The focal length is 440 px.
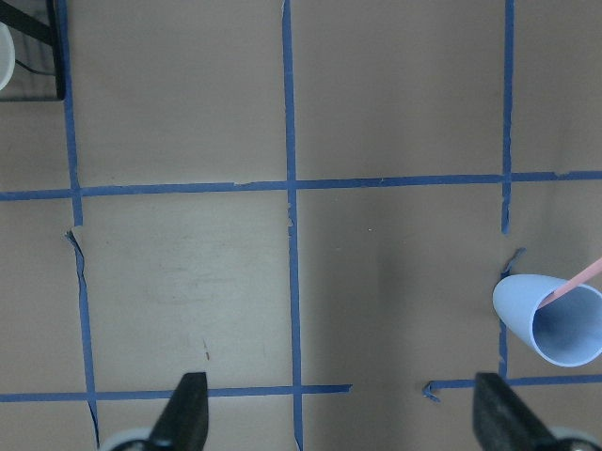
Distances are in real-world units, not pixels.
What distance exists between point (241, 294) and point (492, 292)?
0.941 ft

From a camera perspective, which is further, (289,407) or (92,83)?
(289,407)

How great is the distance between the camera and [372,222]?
0.490m

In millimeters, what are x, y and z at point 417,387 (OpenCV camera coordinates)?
(132, 187, 508)

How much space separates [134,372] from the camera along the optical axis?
0.505 meters

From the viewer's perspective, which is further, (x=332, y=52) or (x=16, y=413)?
(x=16, y=413)

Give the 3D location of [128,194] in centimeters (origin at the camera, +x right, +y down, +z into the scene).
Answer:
(-19.5, -3.7, 48.6)

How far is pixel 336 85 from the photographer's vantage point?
1.560 ft

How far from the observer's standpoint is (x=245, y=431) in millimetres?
512

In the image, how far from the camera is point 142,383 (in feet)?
1.660

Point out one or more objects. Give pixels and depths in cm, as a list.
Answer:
- cup [550, 320]: 46.9 cm

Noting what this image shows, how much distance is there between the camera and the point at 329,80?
475mm

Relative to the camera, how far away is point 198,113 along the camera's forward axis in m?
0.478

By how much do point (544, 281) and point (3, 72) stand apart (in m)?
0.555

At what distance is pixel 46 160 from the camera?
48.1 centimetres

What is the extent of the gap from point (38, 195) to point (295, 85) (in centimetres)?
31.1

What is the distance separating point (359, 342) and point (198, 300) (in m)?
0.192
